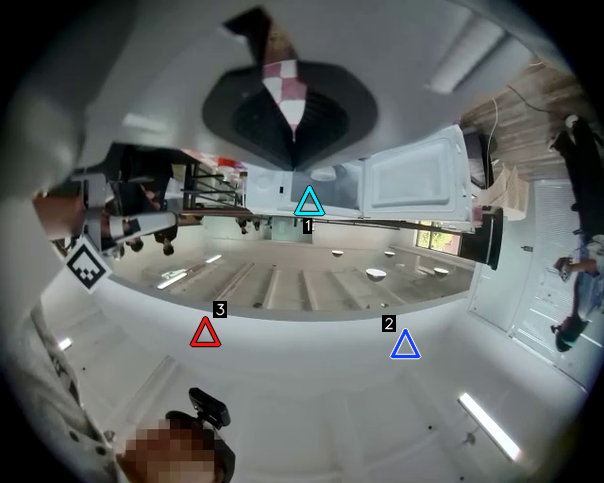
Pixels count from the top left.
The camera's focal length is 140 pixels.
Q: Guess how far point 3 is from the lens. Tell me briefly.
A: About 1.44 meters from the camera.
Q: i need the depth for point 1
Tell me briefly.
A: Looks like 0.73 meters.
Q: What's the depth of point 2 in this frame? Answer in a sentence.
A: Its depth is about 1.66 meters.
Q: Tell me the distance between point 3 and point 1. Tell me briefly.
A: ~1.99 meters
